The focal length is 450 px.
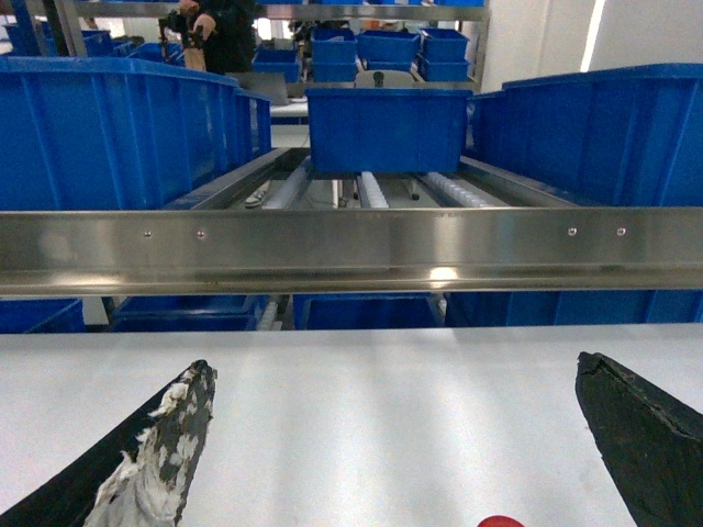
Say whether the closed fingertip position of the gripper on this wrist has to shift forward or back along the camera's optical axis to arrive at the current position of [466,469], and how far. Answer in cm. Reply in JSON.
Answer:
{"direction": "forward", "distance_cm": 30.5}

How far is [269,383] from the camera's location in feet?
1.664

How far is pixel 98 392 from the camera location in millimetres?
497

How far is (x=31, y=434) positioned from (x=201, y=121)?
0.464 m

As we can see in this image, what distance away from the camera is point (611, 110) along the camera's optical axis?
557mm

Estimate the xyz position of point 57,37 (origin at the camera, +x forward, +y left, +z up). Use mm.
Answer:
(996, 680, 537)

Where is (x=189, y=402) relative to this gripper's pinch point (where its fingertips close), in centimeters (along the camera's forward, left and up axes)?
(-1.3, 4.2, -0.2)

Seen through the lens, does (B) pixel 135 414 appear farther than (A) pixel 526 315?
No

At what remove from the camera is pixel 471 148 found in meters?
1.152

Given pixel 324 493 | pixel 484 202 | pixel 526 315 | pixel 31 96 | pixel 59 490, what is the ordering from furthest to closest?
pixel 526 315 > pixel 484 202 > pixel 31 96 > pixel 324 493 > pixel 59 490

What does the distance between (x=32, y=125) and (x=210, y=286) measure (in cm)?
24.2

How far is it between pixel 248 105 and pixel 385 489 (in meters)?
0.892

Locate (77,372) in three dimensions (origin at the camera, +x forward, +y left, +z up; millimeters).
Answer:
(525, 335, -115)

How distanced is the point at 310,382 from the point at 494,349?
0.236 metres

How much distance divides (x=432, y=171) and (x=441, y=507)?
782mm

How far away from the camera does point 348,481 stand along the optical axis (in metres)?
0.394

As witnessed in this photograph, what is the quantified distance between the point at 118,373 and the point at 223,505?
240 mm

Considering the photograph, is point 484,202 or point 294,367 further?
point 484,202

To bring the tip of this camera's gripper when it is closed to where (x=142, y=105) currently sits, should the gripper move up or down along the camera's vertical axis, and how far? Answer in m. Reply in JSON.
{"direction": "up", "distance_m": 0.206}

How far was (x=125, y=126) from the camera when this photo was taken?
1.523 feet

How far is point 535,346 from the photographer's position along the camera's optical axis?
0.572 meters

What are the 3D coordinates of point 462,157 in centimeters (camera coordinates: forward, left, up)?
(108.6, -25.1, 29.0)

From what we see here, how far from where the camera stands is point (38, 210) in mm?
492

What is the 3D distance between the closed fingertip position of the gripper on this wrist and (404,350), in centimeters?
46.8

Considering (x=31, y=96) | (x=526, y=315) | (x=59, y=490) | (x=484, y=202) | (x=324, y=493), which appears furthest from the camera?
(x=526, y=315)

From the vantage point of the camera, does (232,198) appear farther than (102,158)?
Yes

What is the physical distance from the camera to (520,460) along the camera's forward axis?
414 mm
